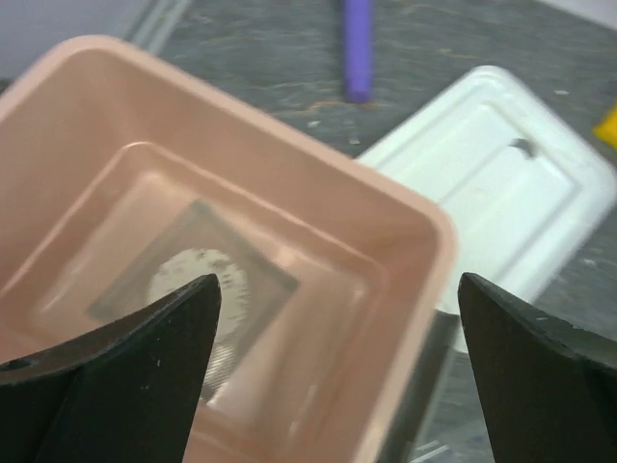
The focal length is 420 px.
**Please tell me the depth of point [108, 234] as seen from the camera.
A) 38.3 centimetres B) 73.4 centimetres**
A) 38.3 centimetres

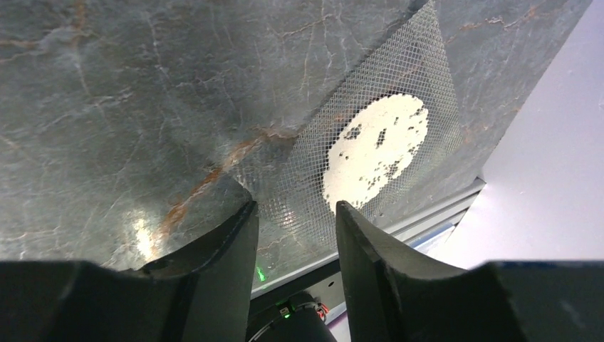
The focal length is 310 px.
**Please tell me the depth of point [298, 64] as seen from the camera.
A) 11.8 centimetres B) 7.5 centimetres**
A) 11.8 centimetres

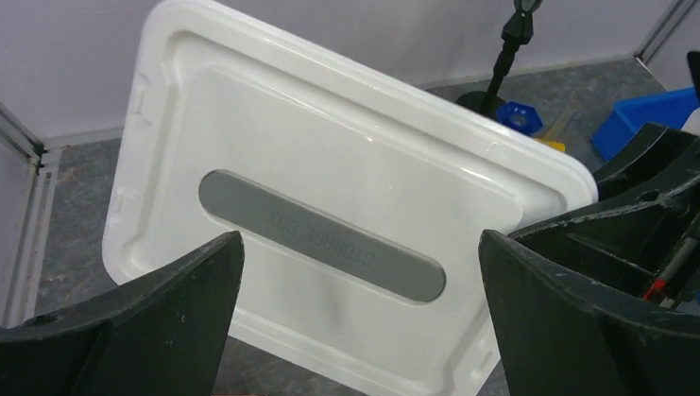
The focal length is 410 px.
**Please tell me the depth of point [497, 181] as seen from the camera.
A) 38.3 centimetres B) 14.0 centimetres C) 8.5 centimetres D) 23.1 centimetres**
D) 23.1 centimetres

